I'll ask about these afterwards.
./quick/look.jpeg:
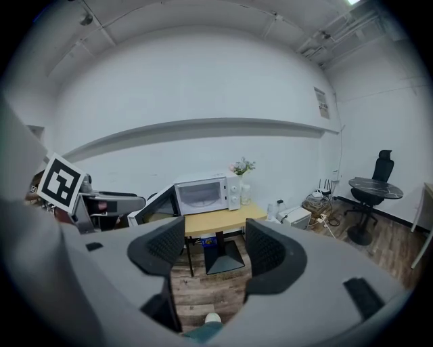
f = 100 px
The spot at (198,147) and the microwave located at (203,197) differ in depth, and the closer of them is the microwave located at (203,197).
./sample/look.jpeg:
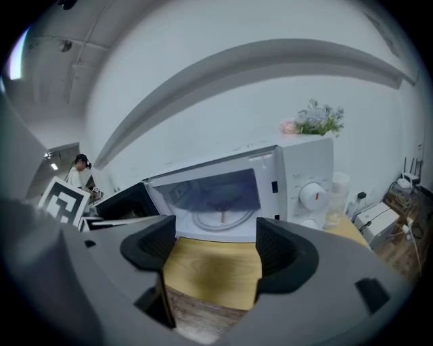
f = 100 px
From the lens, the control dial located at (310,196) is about 0.110 m away.
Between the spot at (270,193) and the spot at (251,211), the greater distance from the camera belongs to the spot at (251,211).
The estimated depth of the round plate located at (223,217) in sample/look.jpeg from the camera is 0.321 m.
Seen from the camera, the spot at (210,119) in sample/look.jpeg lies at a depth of 0.594 m.
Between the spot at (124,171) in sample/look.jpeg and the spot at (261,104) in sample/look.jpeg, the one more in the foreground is the spot at (261,104) in sample/look.jpeg.
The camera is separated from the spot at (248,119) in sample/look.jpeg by 0.529 m.
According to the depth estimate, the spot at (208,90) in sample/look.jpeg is 0.542 m from the camera.
